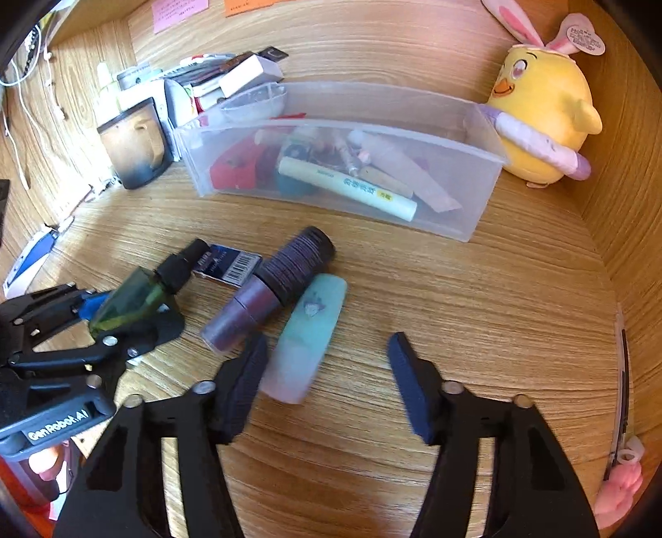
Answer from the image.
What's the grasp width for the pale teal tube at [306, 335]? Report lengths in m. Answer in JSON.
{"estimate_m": 0.024}
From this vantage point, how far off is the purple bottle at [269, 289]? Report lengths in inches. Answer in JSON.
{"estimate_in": 5.0}
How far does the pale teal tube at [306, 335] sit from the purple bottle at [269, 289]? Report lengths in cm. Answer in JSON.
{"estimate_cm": 3.0}
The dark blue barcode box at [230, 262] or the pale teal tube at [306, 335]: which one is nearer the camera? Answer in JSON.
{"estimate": "pale teal tube"}
